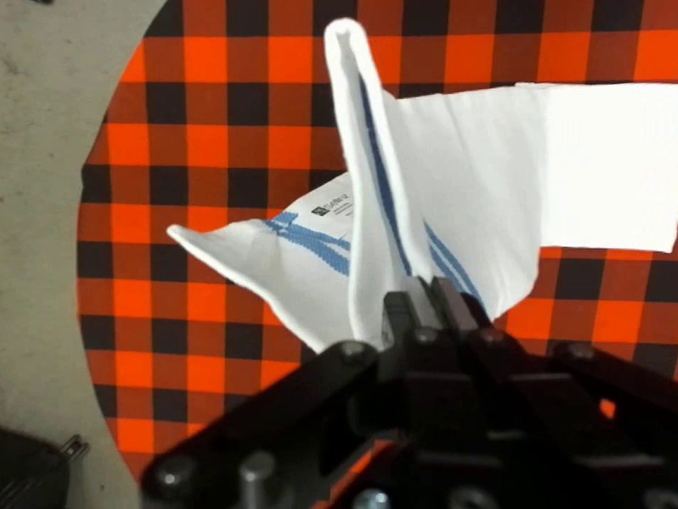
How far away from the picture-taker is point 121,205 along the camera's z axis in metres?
0.523

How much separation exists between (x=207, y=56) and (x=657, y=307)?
0.487 metres

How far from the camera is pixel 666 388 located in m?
0.110

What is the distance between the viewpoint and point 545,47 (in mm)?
460

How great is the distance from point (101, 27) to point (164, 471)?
1.384 meters

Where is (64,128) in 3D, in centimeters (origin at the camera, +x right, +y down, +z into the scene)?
(-68.3, -31.4, 127.9)

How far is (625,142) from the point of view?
0.458 metres

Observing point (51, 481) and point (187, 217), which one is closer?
point (187, 217)

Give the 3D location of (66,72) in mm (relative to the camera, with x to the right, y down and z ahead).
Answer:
(-662, -443, 1250)

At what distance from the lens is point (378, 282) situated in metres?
0.173

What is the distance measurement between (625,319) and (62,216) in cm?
129.7

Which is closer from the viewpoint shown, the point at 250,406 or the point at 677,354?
the point at 250,406

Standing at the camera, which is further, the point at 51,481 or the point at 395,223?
the point at 51,481

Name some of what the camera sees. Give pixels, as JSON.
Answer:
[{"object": "towel", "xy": [470, 155]}]

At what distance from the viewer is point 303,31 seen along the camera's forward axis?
1.563ft

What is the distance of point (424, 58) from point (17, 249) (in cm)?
128.7

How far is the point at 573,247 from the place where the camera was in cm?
49.2

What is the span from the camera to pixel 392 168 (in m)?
0.174
